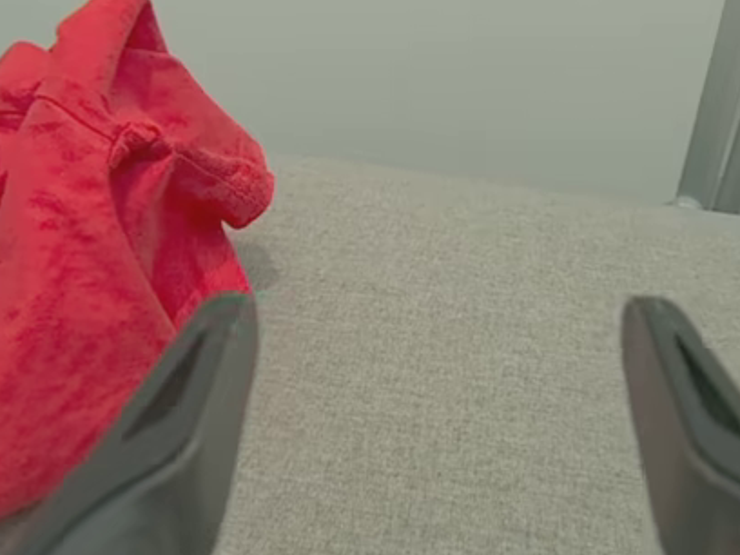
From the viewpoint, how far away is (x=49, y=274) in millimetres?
240

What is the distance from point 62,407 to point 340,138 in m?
0.590

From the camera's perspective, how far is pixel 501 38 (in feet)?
2.422

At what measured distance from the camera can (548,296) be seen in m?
0.365

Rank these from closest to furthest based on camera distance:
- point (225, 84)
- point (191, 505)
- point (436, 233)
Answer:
point (191, 505)
point (436, 233)
point (225, 84)

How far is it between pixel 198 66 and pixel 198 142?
1.659 ft

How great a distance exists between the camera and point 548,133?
0.775m

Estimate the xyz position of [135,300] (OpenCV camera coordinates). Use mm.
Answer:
(-66, 6, 253)

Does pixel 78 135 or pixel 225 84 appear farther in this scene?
pixel 225 84

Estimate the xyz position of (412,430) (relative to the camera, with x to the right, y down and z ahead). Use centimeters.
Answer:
(1.4, 5.0, 29.0)

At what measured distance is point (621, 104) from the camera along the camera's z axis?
0.752 meters

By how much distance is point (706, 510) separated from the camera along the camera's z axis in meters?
0.079

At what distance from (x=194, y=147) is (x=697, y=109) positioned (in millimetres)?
562

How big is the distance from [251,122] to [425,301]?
0.492m

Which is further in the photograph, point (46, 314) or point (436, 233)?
point (436, 233)

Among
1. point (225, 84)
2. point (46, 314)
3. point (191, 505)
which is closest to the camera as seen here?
point (191, 505)

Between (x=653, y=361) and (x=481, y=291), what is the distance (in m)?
0.274

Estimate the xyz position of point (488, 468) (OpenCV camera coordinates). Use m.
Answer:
(0.038, 0.060, 0.276)

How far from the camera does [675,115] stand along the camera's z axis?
0.751 metres

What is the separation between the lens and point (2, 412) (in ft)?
0.757

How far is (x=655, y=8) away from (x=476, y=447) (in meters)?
0.542

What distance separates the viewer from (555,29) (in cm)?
72.9
